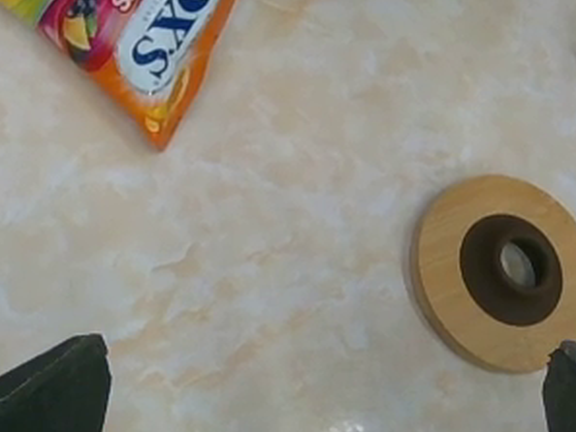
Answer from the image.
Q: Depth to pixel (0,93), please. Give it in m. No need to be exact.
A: 0.40
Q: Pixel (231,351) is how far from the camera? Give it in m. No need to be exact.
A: 0.39
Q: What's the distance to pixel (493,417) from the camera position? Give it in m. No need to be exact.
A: 0.41
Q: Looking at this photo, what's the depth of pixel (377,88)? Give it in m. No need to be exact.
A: 0.47
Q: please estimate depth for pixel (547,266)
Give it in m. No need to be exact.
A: 0.44
